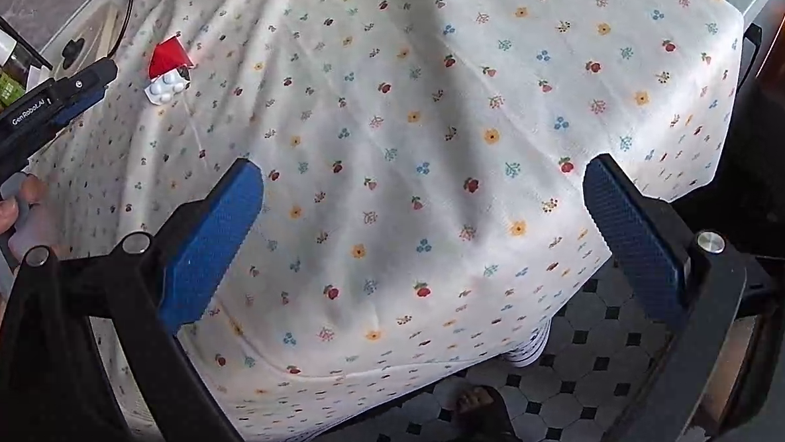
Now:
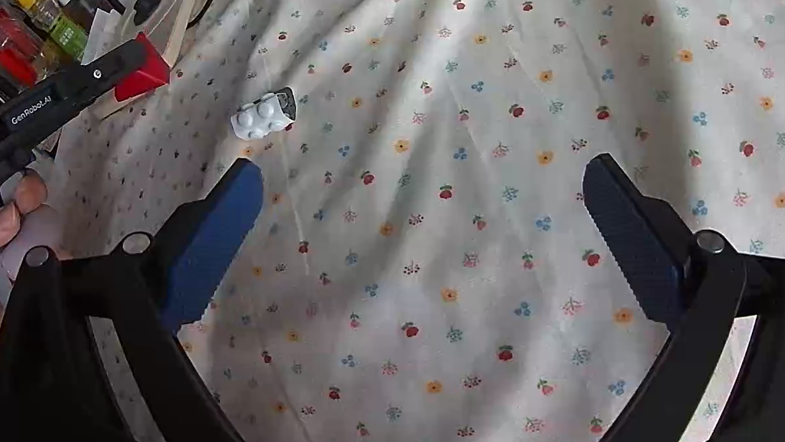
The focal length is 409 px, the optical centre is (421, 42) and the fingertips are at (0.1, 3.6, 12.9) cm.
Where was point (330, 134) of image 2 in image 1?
[213, 79]
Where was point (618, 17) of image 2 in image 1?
out of view
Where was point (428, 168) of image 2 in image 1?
[275, 72]
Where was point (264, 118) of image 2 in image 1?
[168, 84]
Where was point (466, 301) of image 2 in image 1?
[306, 141]
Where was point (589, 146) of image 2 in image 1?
[375, 26]
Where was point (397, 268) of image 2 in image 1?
[260, 136]
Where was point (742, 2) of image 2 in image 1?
out of view
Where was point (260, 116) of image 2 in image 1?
[165, 83]
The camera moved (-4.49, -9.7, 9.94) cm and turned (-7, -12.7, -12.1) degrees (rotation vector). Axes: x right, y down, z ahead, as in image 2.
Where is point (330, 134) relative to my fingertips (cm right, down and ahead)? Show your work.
Match in image 1: (213, 79)
Lens distortion: noticeable, but triangulation still works here
With the camera's turn undone = (213, 79) rotated by (7, 12.7, 12.1) degrees = (318, -4)
Shift in y = -4 − 134 = -138 px
Pixels from centre = -4 − 42 = -46 px
Depth = (focal length × move down − pixels from centre × move ahead) / shift = (409 × (-9.7) − (-46) × 9.94) / (-138) = (-3967.3 − (-457.24)) / (-138) = -3510.06 / (-138) = 25.4 cm
Right of the camera ≈ -5.9 cm
Down from the camera ≈ 5.9 cm
From the fingertips = (right, down, depth) − fingertips = (-5.9, 5.9, 25.4) − (0.1, 3.6, 12.9) = (-6.0, 2.3, 12.5) cm
Between the fingers? no
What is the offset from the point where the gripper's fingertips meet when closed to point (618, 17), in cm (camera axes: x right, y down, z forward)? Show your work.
Match in image 1: out of view, so can't triangulate
Depth by eye ≈ 21.2 cm
Right of the camera ≈ 11.2 cm
Down from the camera ≈ -1.4 cm
From the fingertips = (right, down, depth) − fingertips = (11.2, -1.4, 21.2) − (0.1, 3.6, 12.9) = (11.1, -5.0, 8.3) cm
Between the fingers? no
